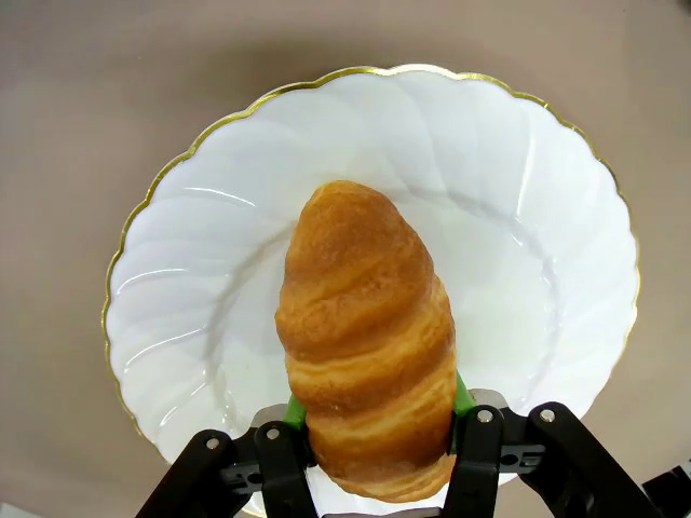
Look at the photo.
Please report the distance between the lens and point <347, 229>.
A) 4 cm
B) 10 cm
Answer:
B
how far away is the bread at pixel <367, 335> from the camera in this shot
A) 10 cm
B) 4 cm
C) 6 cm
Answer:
A
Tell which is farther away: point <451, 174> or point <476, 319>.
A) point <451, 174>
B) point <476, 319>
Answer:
B
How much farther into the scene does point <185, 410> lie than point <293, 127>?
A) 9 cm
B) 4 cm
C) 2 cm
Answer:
B
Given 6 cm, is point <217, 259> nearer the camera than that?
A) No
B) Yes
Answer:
A
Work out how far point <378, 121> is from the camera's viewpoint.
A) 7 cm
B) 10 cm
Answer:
B
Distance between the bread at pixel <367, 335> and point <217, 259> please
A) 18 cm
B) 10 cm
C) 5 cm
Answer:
C
